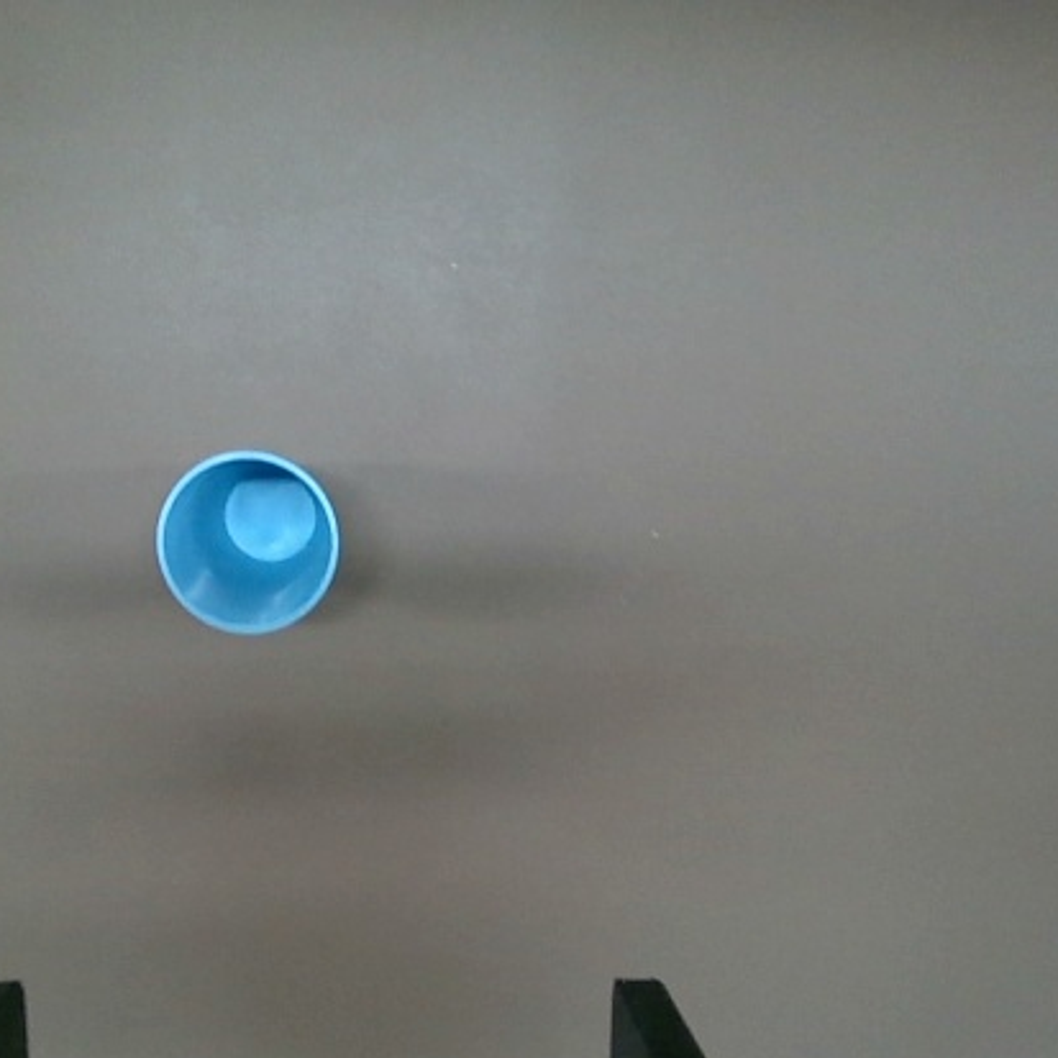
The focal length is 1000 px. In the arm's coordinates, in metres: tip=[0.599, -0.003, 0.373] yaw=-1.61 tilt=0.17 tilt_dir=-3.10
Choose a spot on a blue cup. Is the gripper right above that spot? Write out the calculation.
Blue cup: at (249, 539)
Where the gripper would land: (355, 565)
Offset right in the picture ≈ -0.056 m
Offset up in the picture ≈ 0.015 m
Picture right, in the arm's axes = (cos(yaw), sin(yaw)) = (cos(-1.61), sin(-1.61)) = (-0.039, -0.999)
Picture up, in the arm's axes = (-sin(yaw), cos(yaw)) = (0.999, -0.039)
Move = offset right × picture right + offset up × picture up = -0.056 × (-0.039, -0.999) + 0.015 × (0.999, -0.039) = (0.017, 0.055) m
Target = tip + move = (0.599, -0.003) + (0.017, 0.055) = (0.616, 0.052) m
Distance to move = √(0.017² + 0.055²) = 0.058 m
Lined up (within 0.02 m)? 0.058 ≥ 0.02, so no
